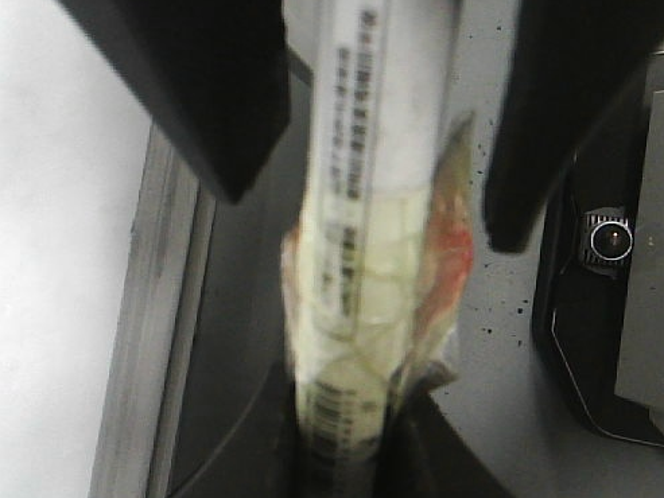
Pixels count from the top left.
the surface at <178, 403> depth (from camera) ... 26.6cm
depth at the surface at <160, 306> ... 24.3cm
range the surface at <422, 382> to the surface at <384, 264> ... 3.2cm
the surface at <497, 155> depth value ... 7.1cm
d(the surface at <585, 264>, the surface at <178, 403>) ... 70.0cm
